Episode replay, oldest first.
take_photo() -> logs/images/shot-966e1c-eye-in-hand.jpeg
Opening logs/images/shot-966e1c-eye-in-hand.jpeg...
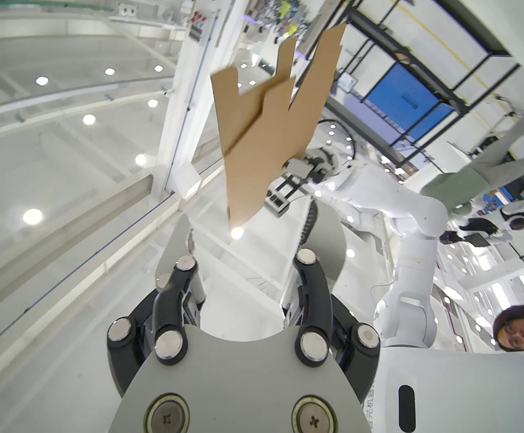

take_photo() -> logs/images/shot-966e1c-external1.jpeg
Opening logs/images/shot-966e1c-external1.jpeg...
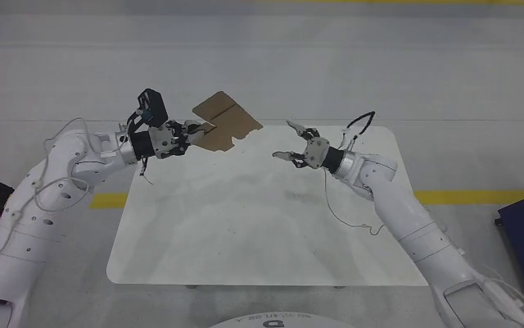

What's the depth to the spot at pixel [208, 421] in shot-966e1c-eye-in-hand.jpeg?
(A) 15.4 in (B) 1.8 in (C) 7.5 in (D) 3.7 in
(B)

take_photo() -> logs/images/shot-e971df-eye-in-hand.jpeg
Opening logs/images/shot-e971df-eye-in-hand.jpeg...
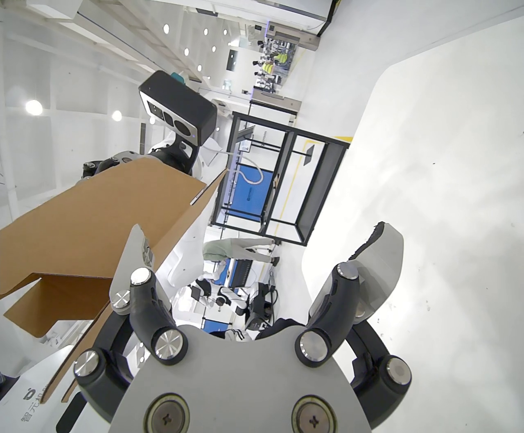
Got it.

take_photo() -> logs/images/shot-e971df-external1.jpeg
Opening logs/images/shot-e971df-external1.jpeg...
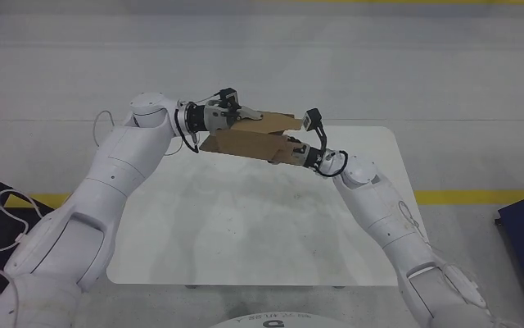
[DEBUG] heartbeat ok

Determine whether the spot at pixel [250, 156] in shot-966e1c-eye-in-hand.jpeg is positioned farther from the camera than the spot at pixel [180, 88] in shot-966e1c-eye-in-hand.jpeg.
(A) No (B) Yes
(A)

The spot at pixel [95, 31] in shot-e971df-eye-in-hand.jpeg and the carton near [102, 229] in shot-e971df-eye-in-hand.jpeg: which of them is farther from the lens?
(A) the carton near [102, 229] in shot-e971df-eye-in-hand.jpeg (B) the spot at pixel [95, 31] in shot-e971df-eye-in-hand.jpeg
(B)

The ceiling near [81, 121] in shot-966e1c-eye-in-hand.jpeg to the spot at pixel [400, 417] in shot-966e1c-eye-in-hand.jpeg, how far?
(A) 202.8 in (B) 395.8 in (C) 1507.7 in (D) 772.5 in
(A)

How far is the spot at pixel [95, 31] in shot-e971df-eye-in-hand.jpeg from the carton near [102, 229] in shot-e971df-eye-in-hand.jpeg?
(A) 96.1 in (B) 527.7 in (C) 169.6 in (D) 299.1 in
(C)

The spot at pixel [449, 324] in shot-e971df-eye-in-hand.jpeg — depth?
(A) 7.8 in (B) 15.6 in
(A)

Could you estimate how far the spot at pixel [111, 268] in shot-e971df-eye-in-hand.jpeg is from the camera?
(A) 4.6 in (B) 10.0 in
(A)

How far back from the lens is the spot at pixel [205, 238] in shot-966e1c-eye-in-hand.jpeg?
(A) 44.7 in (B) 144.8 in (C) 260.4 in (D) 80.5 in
(B)

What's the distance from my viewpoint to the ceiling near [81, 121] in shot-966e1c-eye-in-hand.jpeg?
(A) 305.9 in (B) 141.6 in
(B)

